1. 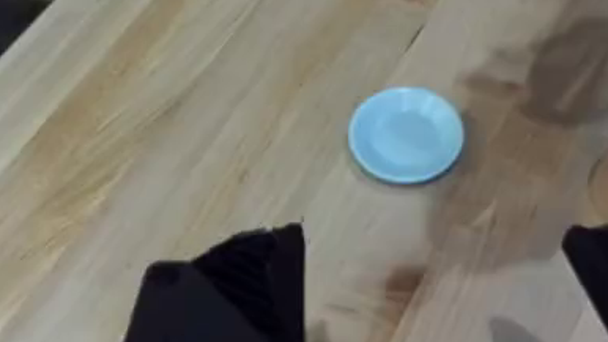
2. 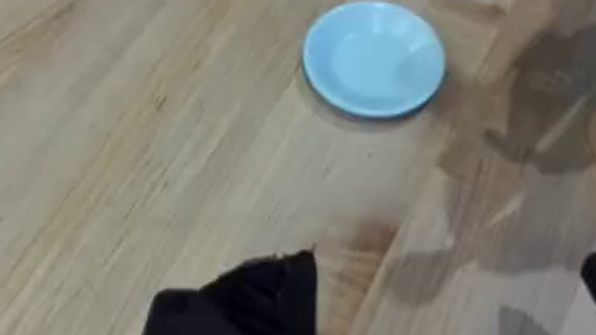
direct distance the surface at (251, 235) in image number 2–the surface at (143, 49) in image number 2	13.2cm
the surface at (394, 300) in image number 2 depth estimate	28.0cm
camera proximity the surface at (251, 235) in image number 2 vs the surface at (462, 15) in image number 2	The surface at (251, 235) in image number 2
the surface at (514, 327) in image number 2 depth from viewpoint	27.4cm
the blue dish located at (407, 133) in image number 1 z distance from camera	41.1cm
